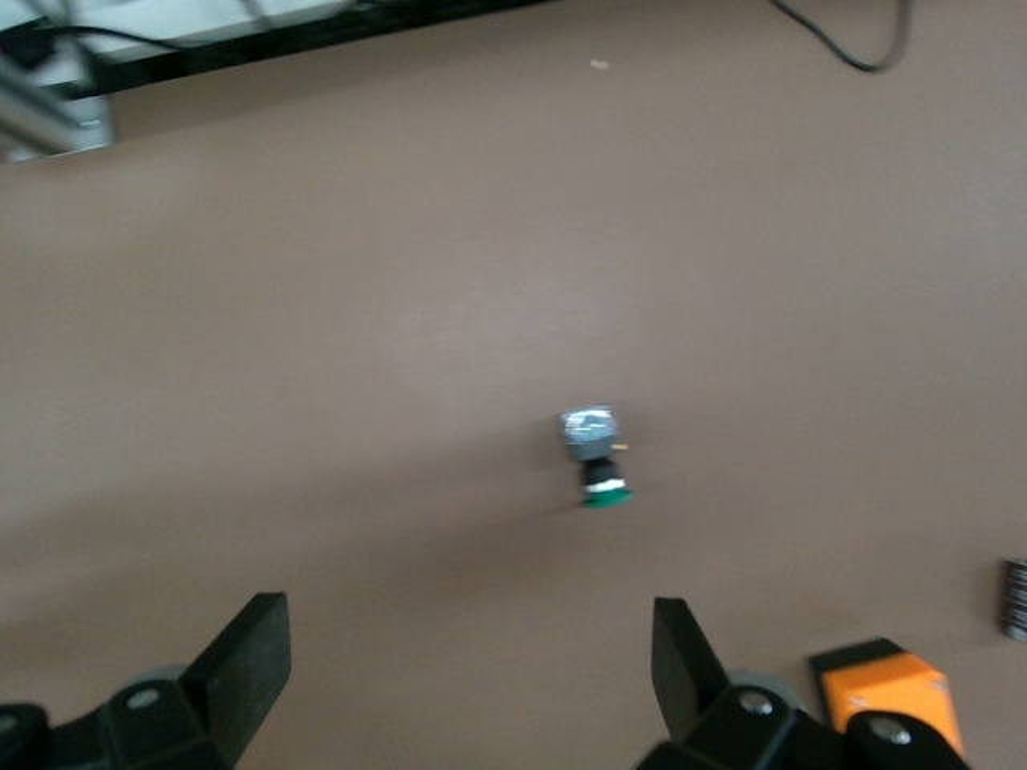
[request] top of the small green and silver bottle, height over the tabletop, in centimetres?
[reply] 3.2
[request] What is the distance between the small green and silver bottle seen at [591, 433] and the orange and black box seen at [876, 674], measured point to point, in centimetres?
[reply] 28.4
